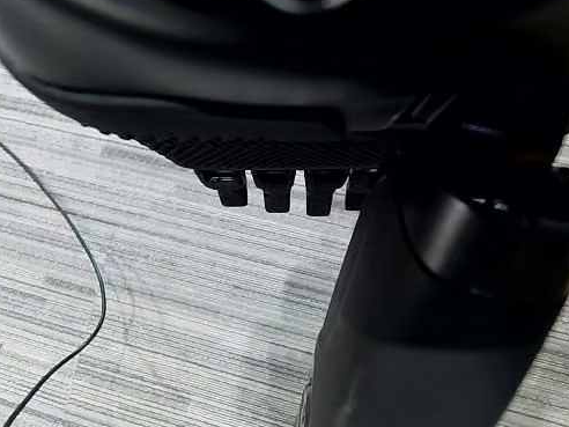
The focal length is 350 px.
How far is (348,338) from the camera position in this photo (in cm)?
6.3

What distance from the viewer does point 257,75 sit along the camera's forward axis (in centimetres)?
5.2

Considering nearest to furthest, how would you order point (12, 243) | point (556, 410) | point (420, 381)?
point (420, 381), point (556, 410), point (12, 243)

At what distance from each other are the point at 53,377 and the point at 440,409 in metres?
0.646

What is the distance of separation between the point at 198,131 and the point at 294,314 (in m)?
0.481

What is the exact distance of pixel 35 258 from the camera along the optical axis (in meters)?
0.559

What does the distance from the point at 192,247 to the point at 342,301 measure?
497mm

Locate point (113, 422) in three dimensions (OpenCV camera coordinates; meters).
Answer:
(-0.257, 0.317, 0.518)

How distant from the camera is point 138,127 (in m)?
0.065

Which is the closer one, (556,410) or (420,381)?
(420,381)

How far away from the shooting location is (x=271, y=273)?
525mm

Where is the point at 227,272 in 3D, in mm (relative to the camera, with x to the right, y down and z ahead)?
(-87, 92, 531)

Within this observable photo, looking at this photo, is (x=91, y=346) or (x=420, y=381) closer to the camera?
(x=420, y=381)

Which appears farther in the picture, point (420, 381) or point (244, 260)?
point (244, 260)

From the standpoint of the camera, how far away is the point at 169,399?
51.5 cm

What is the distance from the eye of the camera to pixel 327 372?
70 millimetres

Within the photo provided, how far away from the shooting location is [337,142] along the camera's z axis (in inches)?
2.65

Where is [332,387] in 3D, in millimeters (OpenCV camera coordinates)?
(10, 35, 68)

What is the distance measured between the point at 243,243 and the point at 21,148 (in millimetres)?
386

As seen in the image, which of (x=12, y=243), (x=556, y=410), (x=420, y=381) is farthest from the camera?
(x=12, y=243)

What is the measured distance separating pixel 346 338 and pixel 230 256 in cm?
48.0

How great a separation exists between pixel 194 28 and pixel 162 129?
21 millimetres

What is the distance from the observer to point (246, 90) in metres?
0.054
